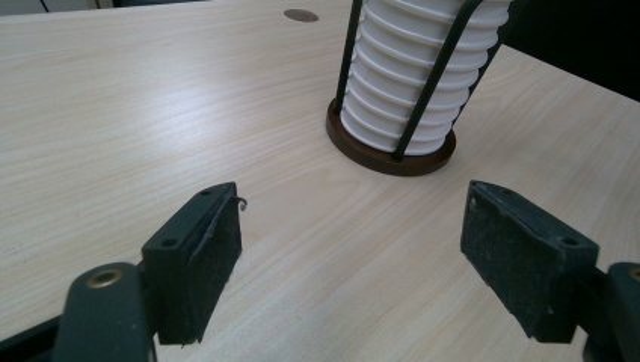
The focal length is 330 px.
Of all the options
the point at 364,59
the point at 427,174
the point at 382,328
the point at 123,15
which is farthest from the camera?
the point at 123,15

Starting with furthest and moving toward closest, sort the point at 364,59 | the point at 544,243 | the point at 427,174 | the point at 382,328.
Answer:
the point at 427,174 > the point at 364,59 > the point at 382,328 > the point at 544,243

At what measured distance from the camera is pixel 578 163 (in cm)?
29.3

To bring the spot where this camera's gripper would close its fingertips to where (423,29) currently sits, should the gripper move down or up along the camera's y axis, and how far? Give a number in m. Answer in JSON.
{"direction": "up", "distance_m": 0.091}

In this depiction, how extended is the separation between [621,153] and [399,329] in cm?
31.8

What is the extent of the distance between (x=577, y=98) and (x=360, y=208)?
1.195 ft

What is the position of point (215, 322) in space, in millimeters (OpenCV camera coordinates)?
(-48, 64, 148)

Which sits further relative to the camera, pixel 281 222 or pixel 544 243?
pixel 281 222

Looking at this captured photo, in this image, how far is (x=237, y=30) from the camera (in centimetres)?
38.0

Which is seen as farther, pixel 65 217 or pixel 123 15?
pixel 123 15

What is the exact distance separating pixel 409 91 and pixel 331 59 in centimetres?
18.6

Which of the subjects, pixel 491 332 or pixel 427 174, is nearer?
pixel 491 332

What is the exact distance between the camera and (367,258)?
0.607 feet

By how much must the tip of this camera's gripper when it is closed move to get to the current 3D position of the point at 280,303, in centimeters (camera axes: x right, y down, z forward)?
(-2.9, 5.2, 4.5)

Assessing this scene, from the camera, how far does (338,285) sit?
0.170 m

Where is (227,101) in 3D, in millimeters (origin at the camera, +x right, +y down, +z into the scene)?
(-78, -66, 273)

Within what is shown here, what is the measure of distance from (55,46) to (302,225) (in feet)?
0.955

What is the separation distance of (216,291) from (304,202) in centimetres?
12.8

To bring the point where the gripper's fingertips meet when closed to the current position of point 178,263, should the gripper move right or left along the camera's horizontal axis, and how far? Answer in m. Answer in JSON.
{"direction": "left", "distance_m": 0.037}

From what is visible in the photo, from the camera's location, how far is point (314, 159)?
0.784 feet

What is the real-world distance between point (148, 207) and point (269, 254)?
0.247ft

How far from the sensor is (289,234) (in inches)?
7.40

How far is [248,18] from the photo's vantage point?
413mm

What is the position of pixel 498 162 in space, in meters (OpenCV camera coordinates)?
(0.150, -0.016, 0.274)

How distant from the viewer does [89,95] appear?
0.250 m

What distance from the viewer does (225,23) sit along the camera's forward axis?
392mm

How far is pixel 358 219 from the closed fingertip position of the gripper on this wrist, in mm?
93
